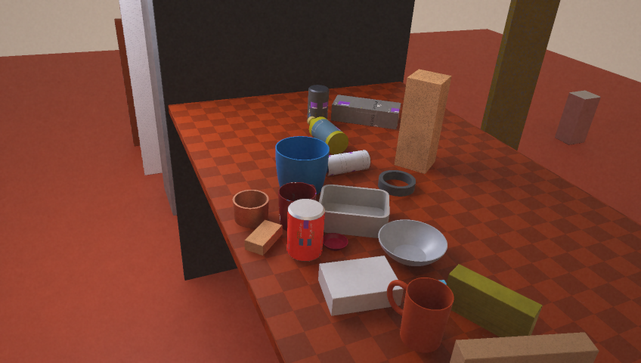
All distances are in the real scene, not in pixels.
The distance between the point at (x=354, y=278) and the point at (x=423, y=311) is 168 mm.
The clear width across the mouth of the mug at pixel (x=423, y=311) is 73 mm.
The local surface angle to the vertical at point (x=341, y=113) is 0°.
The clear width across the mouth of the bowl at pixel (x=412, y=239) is 138 mm.
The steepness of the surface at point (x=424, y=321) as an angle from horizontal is 88°.
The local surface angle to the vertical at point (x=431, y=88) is 0°.
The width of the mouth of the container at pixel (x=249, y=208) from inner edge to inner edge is 72 mm.
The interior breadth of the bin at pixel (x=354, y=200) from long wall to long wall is 109 mm.
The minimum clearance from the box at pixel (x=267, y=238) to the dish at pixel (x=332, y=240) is 90 mm.
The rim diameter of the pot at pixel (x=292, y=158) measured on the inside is 127 mm.
